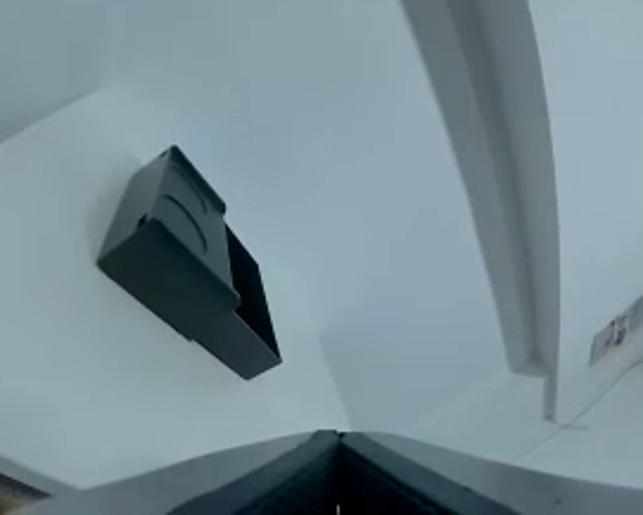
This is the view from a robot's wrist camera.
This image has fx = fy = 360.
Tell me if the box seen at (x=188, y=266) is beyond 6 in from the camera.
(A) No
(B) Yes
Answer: (B) Yes
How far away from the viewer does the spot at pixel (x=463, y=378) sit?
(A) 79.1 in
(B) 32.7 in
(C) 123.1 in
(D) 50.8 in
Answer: (D) 50.8 in
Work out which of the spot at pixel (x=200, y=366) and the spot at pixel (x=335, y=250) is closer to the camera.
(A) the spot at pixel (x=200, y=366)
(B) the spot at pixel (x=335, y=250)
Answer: (A) the spot at pixel (x=200, y=366)
